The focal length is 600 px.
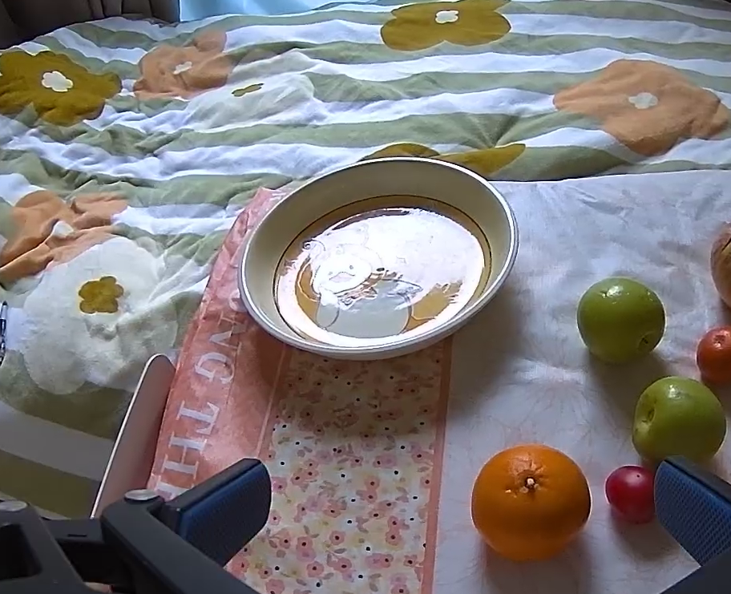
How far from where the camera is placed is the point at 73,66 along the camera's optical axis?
3.977ft

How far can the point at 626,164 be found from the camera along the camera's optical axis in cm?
78.6

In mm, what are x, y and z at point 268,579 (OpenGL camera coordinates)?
(-58, -154, -304)

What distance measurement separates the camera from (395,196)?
49.1 cm

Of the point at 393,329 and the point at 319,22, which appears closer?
the point at 393,329

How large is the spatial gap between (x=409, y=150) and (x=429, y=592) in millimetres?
709

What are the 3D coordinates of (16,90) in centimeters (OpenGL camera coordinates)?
(-75.9, 43.8, -106.2)

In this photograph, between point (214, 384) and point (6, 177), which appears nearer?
point (214, 384)

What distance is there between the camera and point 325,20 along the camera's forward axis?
1203 mm

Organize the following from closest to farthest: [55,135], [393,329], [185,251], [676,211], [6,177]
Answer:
[393,329] → [676,211] → [185,251] → [6,177] → [55,135]

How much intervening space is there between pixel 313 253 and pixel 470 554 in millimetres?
261

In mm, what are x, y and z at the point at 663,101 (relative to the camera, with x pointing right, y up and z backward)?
(477, 331, -857)

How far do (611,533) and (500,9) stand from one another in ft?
3.703

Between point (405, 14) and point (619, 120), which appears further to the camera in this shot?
point (405, 14)

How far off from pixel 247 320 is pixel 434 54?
81.8 cm

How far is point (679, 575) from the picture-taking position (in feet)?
0.842

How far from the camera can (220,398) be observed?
0.393 metres

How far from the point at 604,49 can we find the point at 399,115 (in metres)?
0.427

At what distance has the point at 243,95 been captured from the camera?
3.576 ft

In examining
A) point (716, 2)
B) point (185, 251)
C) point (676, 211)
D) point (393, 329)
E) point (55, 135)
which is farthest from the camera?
point (716, 2)

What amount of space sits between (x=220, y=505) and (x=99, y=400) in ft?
2.180

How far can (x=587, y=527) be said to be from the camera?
28.9cm

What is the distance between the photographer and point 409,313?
0.406 meters
